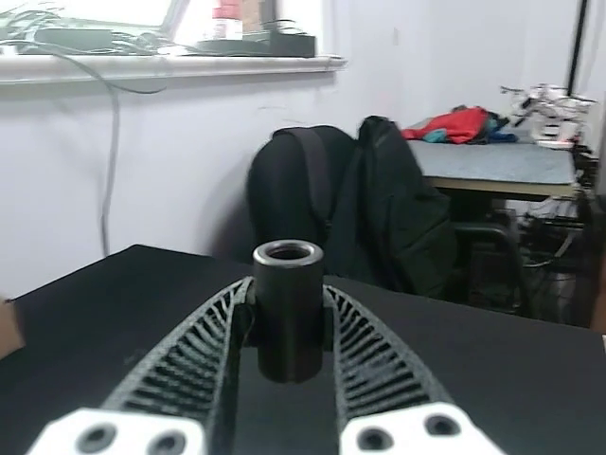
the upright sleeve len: 4.1 cm.
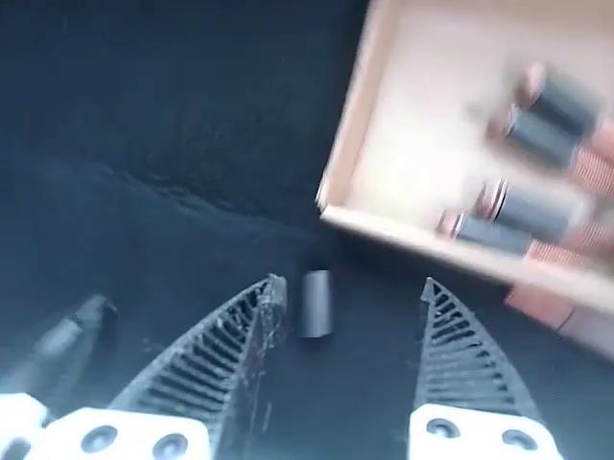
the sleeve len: 3.8 cm.
